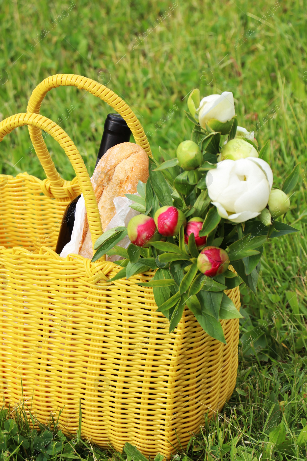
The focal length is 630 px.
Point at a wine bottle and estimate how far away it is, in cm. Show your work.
Location: (107, 141)
Edge pixels: (54, 250), (121, 116)
Size in the image = sqrt((121 - 54)^2 + (250 - 116)^2) = 150 px
Physical size: about 14.0 cm
Depth = focal length * physical size / size in the image = 630 * 14.0 / 150 = 58.8 cm
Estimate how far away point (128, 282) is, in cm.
47.4
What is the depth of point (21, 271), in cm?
50.3
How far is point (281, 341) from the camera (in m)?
0.618
